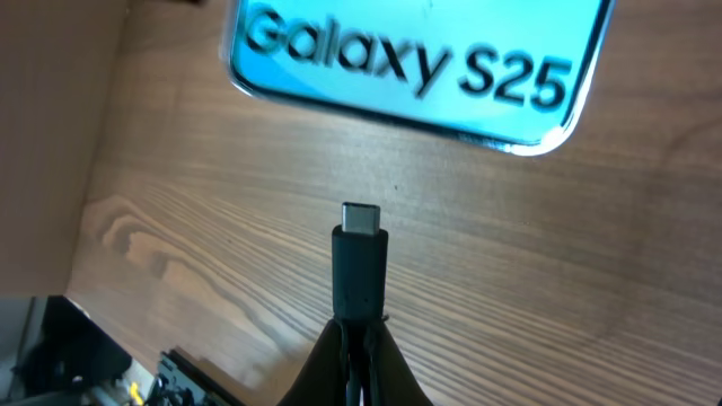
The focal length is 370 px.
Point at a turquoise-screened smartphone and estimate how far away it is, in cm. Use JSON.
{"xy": [467, 69], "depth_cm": 6.7}
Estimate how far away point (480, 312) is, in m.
0.312
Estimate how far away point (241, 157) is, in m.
0.500
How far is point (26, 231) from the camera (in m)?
0.685
